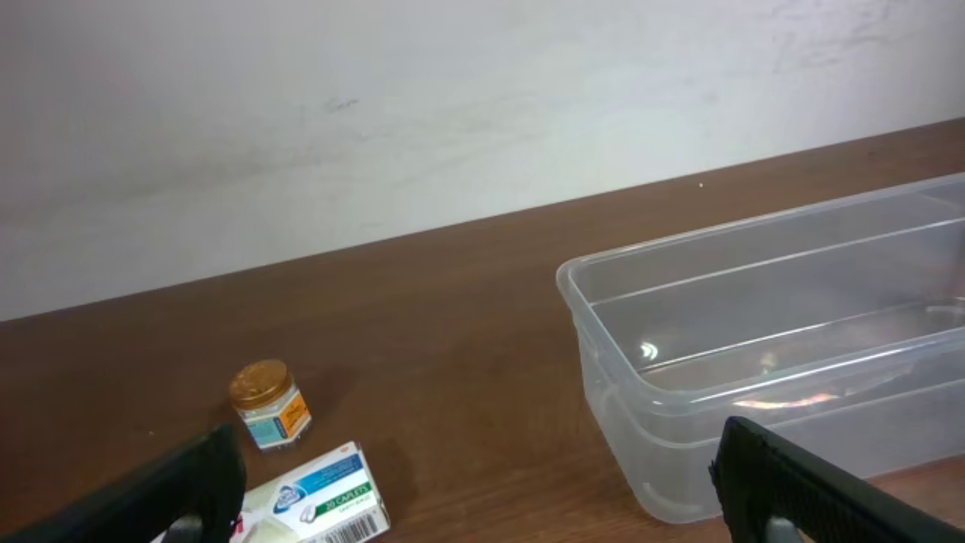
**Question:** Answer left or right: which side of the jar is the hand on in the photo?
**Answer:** right

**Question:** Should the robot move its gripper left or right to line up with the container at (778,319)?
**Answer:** right

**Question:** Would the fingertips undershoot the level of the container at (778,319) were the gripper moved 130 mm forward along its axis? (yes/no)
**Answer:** yes

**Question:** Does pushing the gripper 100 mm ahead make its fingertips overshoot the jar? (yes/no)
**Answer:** no

